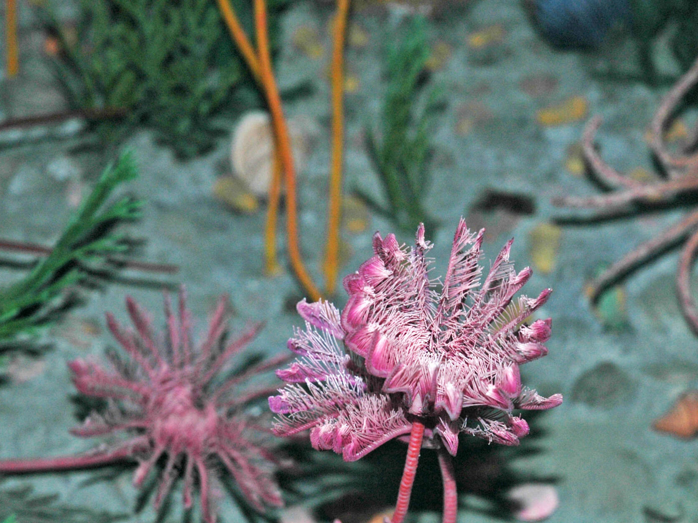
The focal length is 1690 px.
Of the crinoid crown near (416, 353) and the point at (572, 425), the one in front from the camera's view is the crinoid crown near (416, 353).
Seen from the camera, the point at (376, 315) lies at a depth of 487 mm.
The camera is separated from the point at (574, 466) by 679 mm.
In this image, the depth of the point at (311, 215) is roughly 777 mm.
